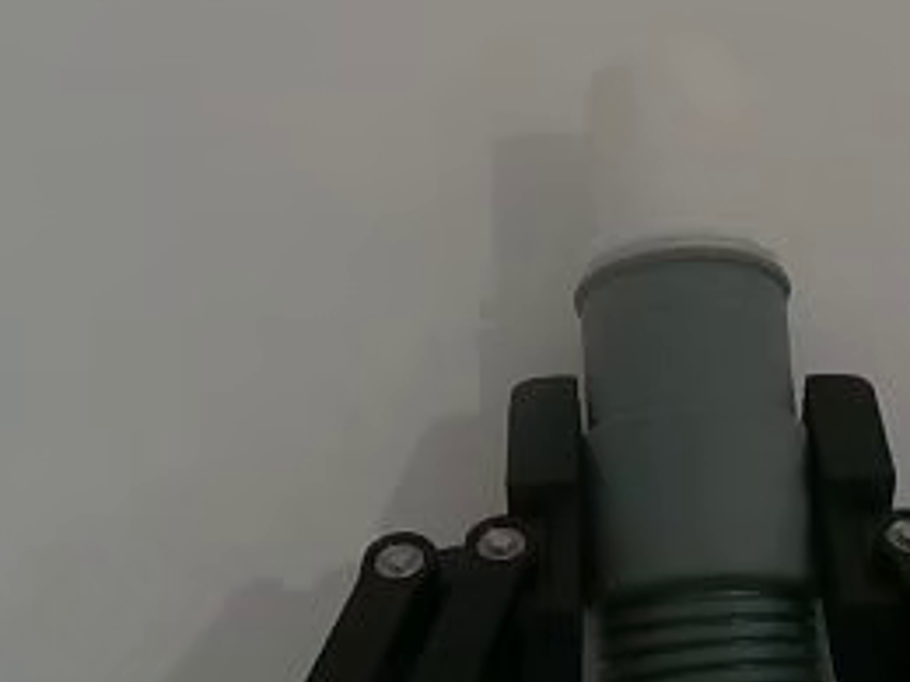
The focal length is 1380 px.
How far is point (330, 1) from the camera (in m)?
0.190
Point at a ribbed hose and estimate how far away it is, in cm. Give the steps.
Location: (691, 648)
Opposite edges: (602, 655), (815, 645)
Span in pixels = sqrt((815 - 602)^2 + (655 - 645)^2) = 213 px
True span ≈ 2.2 cm
Depth = focal length * true span / span in pixels = 1380 * 2.2 / 213 = 14.3 cm
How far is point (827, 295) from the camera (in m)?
0.163
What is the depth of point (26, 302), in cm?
16.7
